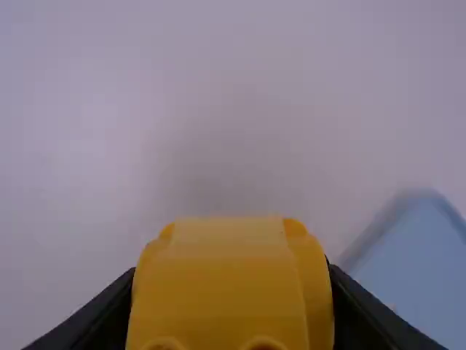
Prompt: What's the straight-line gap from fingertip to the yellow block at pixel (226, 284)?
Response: Estimated at 3.0 centimeters.

